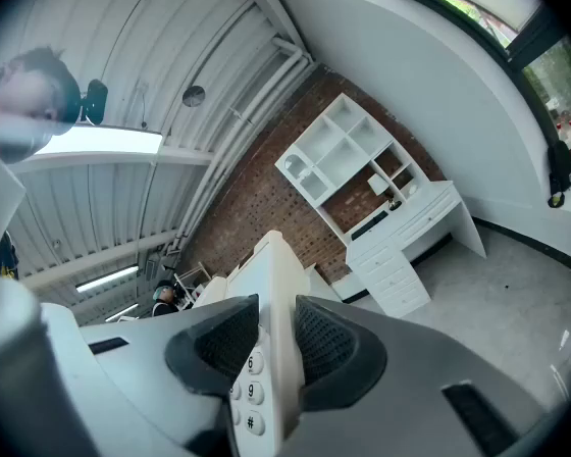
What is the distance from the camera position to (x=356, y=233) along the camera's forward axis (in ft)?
5.062

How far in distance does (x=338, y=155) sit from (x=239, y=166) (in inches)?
54.12

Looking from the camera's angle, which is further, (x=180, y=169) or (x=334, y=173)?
(x=180, y=169)

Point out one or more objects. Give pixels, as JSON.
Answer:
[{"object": "telephone", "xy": [264, 300]}]

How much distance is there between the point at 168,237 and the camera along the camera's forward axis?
269.5 centimetres

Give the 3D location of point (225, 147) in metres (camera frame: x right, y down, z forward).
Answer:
(-0.698, -0.952, 1.607)

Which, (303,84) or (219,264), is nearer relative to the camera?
(303,84)

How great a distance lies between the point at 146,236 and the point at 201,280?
1.482 m

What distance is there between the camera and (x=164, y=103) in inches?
38.27

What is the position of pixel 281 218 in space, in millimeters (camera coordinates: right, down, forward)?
(-47, -128, 2033)

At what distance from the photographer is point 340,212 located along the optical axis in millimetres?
1722

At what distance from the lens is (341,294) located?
1.910m

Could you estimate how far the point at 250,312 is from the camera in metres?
0.097

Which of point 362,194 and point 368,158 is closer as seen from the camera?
point 368,158

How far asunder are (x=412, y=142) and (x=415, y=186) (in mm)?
528

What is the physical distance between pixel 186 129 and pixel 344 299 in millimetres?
2892

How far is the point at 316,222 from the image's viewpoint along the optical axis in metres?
1.861

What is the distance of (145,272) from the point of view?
9.726 feet
